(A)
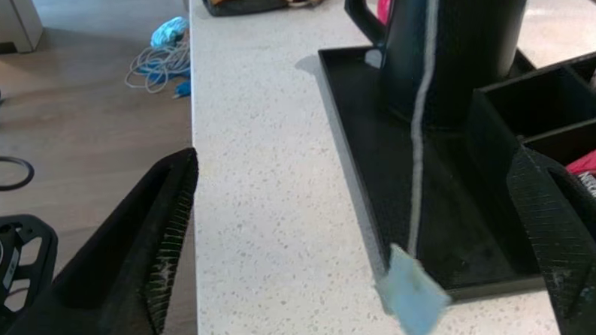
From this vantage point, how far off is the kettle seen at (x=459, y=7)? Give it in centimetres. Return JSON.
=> {"estimate_cm": 42.5}
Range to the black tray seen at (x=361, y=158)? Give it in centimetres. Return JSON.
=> {"estimate_cm": 47.5}
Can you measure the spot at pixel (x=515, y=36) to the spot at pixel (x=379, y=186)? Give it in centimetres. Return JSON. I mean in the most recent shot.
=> {"estimate_cm": 19.7}
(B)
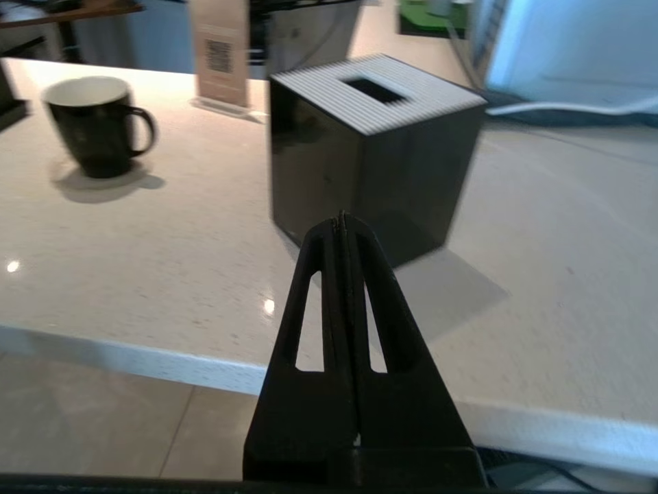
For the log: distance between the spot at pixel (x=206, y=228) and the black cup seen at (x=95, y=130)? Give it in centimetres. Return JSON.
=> {"estimate_cm": 16.5}
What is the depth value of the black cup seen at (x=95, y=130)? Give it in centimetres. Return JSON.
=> {"estimate_cm": 45.7}
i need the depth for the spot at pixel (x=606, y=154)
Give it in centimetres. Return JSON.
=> {"estimate_cm": 60.0}
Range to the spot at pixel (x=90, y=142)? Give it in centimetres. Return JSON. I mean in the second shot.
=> {"estimate_cm": 46.5}
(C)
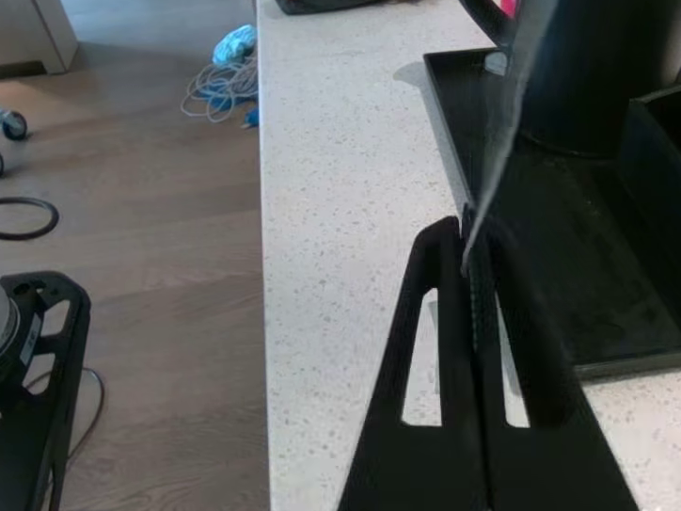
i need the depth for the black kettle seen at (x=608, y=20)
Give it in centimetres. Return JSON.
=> {"estimate_cm": 39.2}
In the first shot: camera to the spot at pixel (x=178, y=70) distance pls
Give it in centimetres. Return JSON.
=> {"estimate_cm": 223.7}
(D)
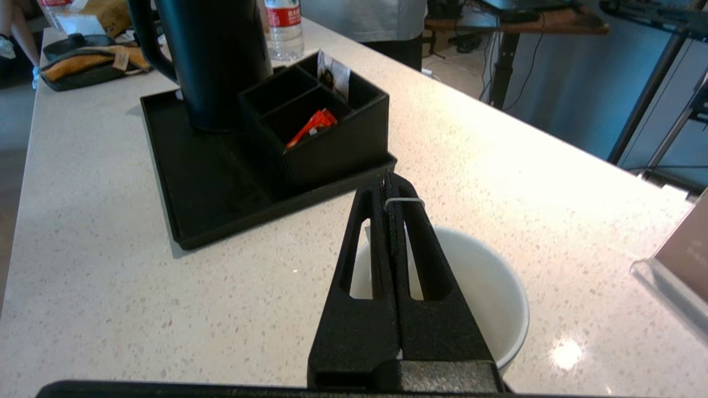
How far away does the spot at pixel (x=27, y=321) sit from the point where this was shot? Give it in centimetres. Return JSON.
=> {"estimate_cm": 28.9}
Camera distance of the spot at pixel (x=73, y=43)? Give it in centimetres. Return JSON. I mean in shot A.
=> {"estimate_cm": 254.5}
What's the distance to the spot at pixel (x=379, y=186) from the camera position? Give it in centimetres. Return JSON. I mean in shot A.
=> {"estimate_cm": 44.4}
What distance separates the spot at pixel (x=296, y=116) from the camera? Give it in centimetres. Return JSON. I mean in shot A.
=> {"estimate_cm": 53.5}
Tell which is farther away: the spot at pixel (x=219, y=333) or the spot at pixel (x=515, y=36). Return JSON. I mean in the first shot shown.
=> {"estimate": "spot at pixel (x=515, y=36)"}
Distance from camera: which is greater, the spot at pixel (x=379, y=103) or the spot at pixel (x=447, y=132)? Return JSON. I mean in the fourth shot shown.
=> {"estimate": "spot at pixel (x=447, y=132)"}
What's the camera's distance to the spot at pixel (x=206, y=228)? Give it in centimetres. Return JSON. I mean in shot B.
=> {"estimate_cm": 43.8}
